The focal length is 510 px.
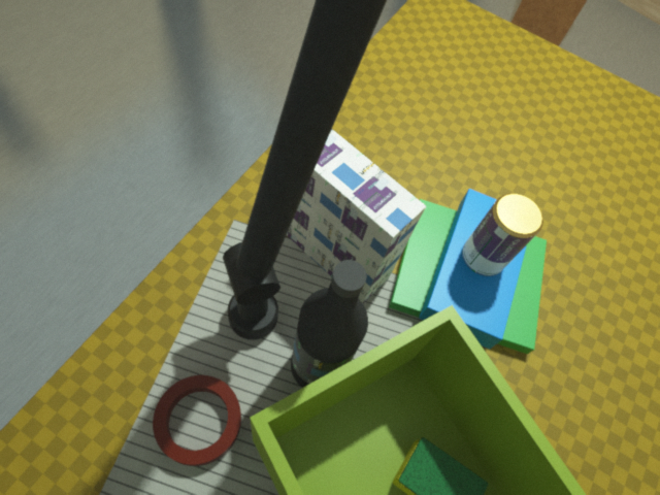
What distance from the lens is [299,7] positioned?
2.14 metres

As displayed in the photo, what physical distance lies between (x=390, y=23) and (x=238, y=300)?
766 millimetres

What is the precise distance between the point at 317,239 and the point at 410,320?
0.614 feet

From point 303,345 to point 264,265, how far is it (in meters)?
0.10

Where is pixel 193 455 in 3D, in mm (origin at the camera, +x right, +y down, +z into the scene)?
(-167, 254, 622)

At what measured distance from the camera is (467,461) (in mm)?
676

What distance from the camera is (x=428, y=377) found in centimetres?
71.0

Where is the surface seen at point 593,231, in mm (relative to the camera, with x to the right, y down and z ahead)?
(458, -28, 885)

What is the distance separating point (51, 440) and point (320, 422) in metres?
0.34

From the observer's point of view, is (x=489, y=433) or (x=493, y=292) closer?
(x=489, y=433)

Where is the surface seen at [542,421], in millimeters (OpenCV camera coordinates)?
(300, 245, 718)

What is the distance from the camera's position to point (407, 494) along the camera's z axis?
0.65 m

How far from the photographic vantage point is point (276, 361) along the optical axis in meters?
0.71

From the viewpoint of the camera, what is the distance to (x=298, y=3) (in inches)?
84.67

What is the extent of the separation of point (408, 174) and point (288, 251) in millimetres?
264

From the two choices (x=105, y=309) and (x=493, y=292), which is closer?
(x=493, y=292)

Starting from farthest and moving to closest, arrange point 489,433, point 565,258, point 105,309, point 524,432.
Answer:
point 105,309 > point 565,258 > point 489,433 > point 524,432

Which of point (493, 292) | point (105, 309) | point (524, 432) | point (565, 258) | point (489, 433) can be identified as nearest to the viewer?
point (524, 432)

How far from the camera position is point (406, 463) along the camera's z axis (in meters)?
0.64

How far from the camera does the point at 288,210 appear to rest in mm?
470

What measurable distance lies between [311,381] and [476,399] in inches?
7.99

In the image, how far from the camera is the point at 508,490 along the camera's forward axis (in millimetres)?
633

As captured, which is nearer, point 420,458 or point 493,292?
point 420,458
